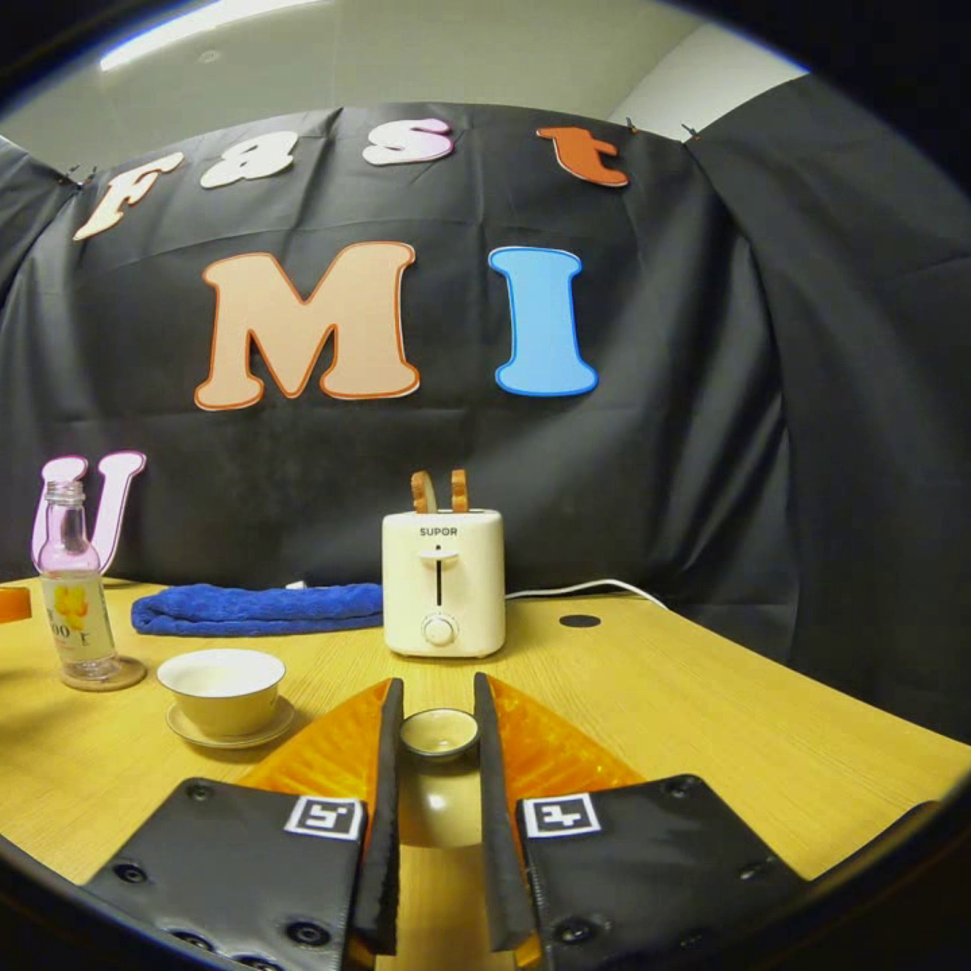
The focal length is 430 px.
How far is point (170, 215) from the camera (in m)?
0.66
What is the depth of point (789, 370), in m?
0.51
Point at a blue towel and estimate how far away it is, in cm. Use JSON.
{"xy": [200, 608], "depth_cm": 48.0}
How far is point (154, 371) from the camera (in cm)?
67.0
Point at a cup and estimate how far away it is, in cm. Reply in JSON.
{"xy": [223, 683], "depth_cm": 24.7}
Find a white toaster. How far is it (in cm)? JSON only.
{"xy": [445, 608], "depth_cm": 41.9}
